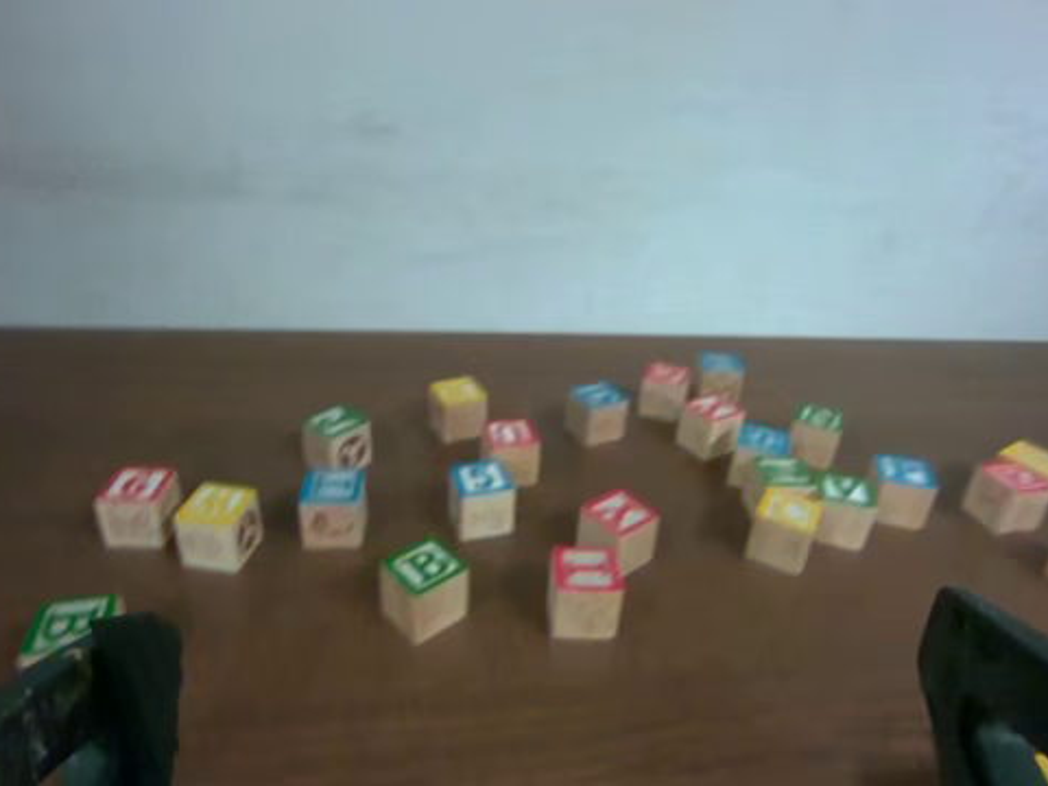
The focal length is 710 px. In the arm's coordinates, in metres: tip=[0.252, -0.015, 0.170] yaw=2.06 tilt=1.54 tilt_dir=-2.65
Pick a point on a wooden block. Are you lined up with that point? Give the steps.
Wooden block: pixel (219, 514)
Spot straight below the gripper: below the picture
Gap right in the picture ≈ -0.144 m
Gap up in the picture ≈ 0.213 m
Picture right, in the arm's axes = (cos(yaw), sin(yaw)) = (cos(2.06), sin(2.06)) = (-0.470, 0.883)
Picture up, in the arm's axes = (-sin(yaw), cos(yaw)) = (-0.883, -0.470)
Move = gap right × picture right + gap up × picture up = -0.144 × (-0.470, 0.883) + 0.213 × (-0.883, -0.470) = (-0.120, -0.227) m
Target = tip + move = (0.252, -0.015) + (-0.120, -0.227) = (0.132, -0.242) m
Length of the move = √((-0.120)² + (-0.227)²) = 0.257 m
Lined up (within 0.02 m)? 0.257 ≥ 0.02, so no
